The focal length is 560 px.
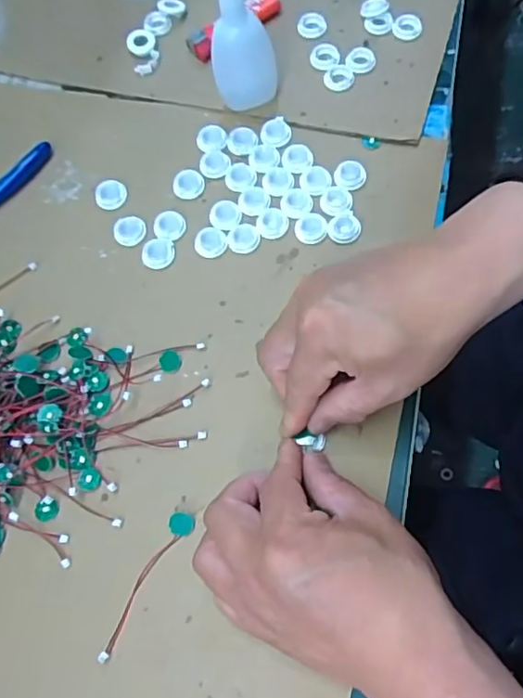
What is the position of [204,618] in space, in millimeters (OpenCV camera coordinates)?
(-32, 158, 318)

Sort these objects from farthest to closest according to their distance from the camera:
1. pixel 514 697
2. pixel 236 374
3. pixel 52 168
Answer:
pixel 52 168 > pixel 236 374 > pixel 514 697

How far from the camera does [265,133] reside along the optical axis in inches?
17.22

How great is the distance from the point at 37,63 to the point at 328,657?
0.497 metres

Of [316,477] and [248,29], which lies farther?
[248,29]

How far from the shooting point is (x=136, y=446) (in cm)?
36.4

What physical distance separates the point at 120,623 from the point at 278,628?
109 millimetres

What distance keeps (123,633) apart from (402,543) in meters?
0.174

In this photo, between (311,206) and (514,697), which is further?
(311,206)

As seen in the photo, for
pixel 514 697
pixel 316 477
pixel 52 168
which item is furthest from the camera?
pixel 52 168

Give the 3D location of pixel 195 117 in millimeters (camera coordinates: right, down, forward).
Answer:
(-48, -176, 460)

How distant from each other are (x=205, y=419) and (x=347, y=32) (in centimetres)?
33.4

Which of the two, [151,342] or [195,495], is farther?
[151,342]

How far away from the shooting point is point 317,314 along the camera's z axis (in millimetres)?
282

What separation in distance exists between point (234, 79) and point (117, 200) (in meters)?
0.121

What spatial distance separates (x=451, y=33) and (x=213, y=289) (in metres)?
0.285

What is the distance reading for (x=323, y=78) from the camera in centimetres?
45.4

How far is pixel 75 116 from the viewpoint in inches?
19.18

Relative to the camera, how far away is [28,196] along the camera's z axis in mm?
453

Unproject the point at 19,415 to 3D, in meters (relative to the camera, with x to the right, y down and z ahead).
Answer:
(-0.152, 0.044, 0.371)

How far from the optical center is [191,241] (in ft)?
1.368

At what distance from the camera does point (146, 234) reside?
1.390 feet

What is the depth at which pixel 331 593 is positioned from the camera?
0.817ft
